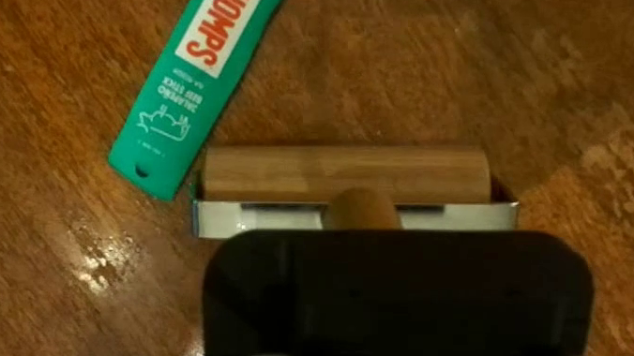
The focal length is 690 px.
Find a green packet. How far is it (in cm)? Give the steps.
Pixel: (183, 106)
Edge pixels: (175, 28), (246, 67)
Apparent size = sqrt((246 - 175)^2 + (67 - 28)^2) = 81 px
Real size ≈ 3.4 cm
Depth = focal length * real size / apparent size = 690 * 3.4 / 81 = 29.0 cm
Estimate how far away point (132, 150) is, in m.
0.301
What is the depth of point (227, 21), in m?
0.294
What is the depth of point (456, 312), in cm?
13.9
